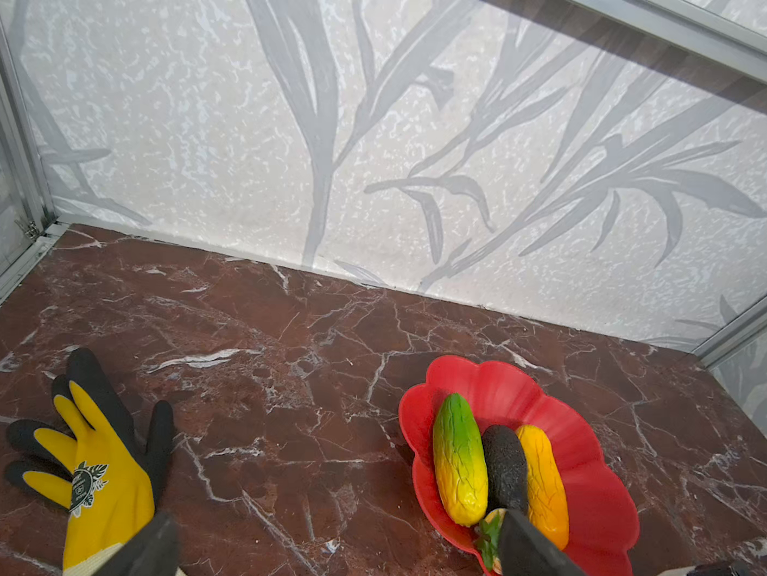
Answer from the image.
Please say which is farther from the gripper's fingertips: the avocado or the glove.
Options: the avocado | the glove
the avocado
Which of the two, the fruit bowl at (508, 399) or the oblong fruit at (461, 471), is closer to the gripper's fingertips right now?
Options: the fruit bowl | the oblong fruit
the oblong fruit
